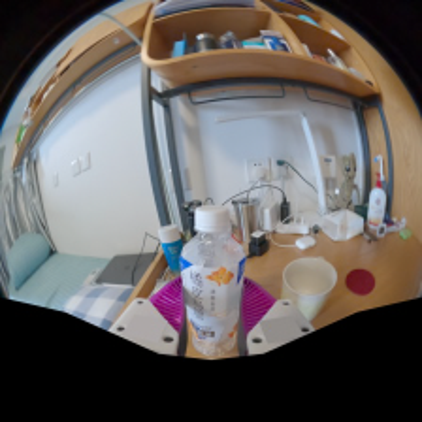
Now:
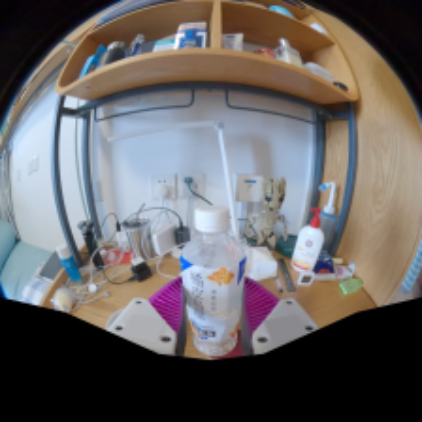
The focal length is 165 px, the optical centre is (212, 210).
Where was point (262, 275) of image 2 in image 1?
[355, 232]
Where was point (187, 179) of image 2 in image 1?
[279, 162]
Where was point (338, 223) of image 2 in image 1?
[388, 187]
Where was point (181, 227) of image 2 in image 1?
[285, 202]
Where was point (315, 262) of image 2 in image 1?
[383, 218]
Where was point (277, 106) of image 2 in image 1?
[329, 99]
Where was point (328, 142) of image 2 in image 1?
[368, 125]
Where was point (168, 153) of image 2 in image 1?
[259, 138]
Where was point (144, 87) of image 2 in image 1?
[239, 77]
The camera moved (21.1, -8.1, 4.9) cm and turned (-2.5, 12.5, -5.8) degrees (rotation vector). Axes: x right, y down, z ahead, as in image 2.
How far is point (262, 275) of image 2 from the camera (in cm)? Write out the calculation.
Same point in image 1: (355, 232)
Lens distortion: too large to triangulate
Estimated depth ≈ 38.6 cm
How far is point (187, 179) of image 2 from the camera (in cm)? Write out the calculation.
Same point in image 1: (279, 162)
Lens distortion: too large to triangulate
Estimated depth ≈ 50.4 cm
